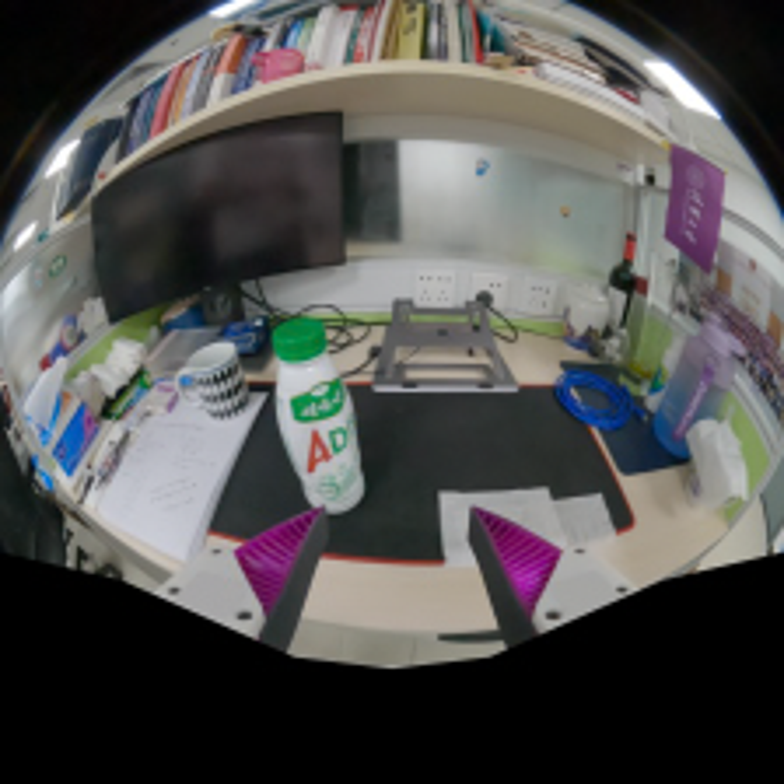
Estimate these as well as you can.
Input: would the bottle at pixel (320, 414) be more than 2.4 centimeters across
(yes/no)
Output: yes
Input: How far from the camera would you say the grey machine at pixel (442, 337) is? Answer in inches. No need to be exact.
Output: 21 inches
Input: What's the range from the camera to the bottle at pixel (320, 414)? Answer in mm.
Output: 227 millimeters
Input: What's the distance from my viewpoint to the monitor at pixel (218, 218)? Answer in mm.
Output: 422 millimeters
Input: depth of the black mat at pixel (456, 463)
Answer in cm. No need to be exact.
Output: 36 centimeters
